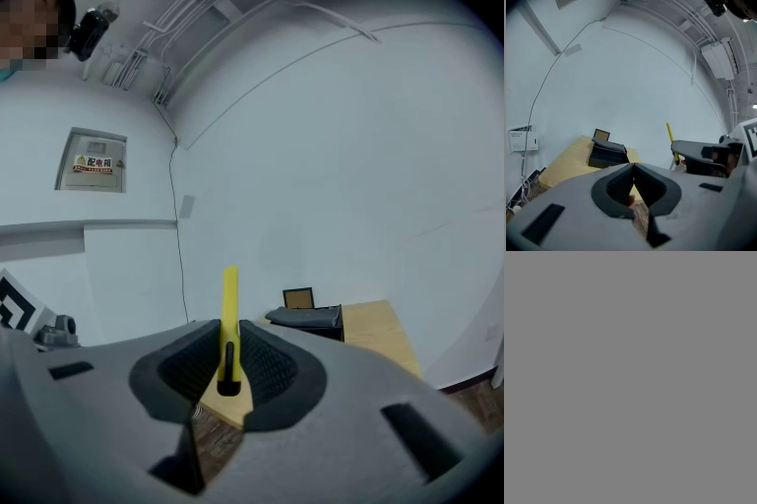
Q1. Am I right that the surface at [204, 164] is closer to the camera than the black box at pixel [332, 334], or not? Return a boolean.
A1. False

Q2. Please tell me the depth of the surface at [144, 137] as seen from the camera.
A2. Approx. 884mm

Q3. Depth of the surface at [233, 160] from the viewer?
A3. Approx. 852mm

Q4. Checking: how far is the surface at [204, 164] from the black box at pixel [332, 334]?
A4. Approx. 1223mm

